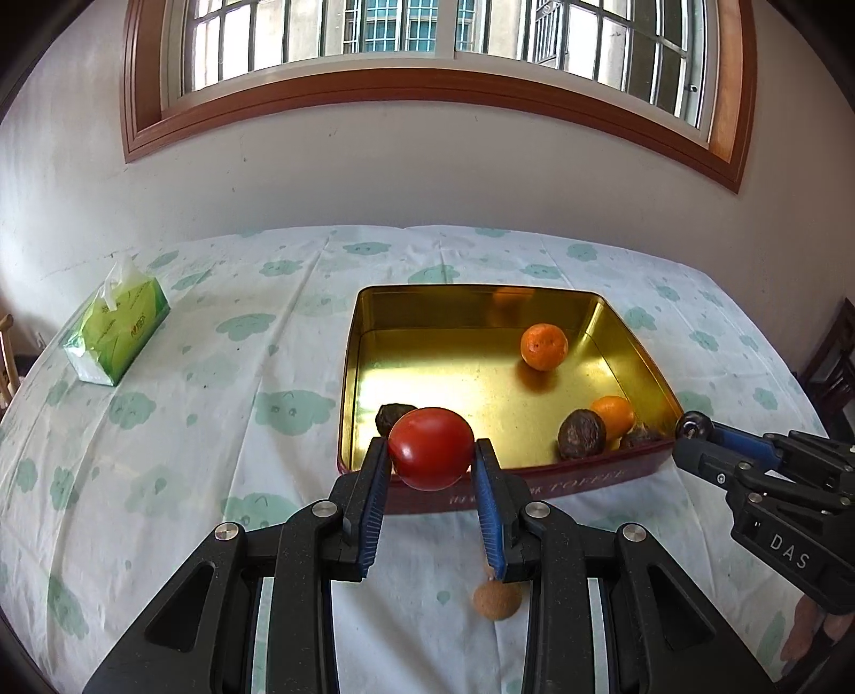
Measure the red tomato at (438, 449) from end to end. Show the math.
Real size ≈ 2.9 cm
Edge pixels: (388, 449), (473, 449)
Size in the image = 473 − 388 = 85 px
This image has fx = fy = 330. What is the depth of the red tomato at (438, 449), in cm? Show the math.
Distance = focal length × real size / size in the image = 330 × 2.9 / 85 = 11.3 cm
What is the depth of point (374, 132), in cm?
49.4
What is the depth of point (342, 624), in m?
0.131
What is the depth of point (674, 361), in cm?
30.4
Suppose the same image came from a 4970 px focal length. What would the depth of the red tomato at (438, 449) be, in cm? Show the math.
Distance = focal length × real size / size in the image = 4970 × 2.9 / 85 = 169.6 cm
